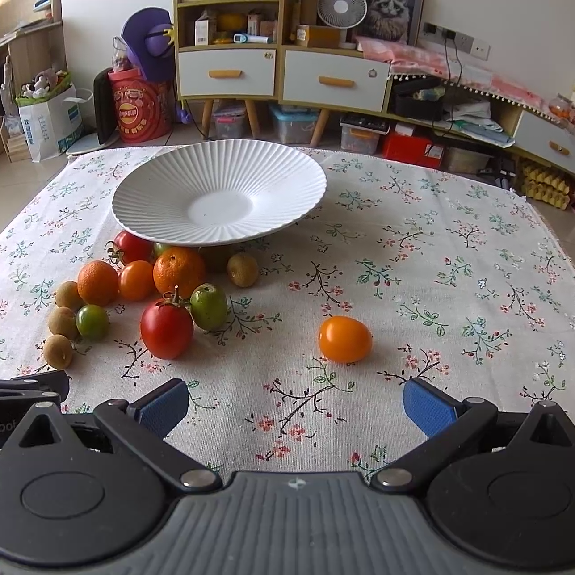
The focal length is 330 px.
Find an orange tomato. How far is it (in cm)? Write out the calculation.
Pixel: (345, 339)
Edge pixels: (318, 339), (372, 339)
Size in the image = 372 - 318 = 54 px
Physical size ≈ 3.7 cm
Distance from the camera = focal length · physical size / size in the image = 330 · 3.7 / 54 = 22.6 cm
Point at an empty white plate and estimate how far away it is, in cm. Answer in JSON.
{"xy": [155, 196], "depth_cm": 30.8}
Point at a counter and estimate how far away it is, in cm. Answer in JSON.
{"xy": [477, 277], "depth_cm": 29.3}
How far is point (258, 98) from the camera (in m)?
1.03
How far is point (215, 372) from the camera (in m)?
0.21
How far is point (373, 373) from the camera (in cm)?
22.7
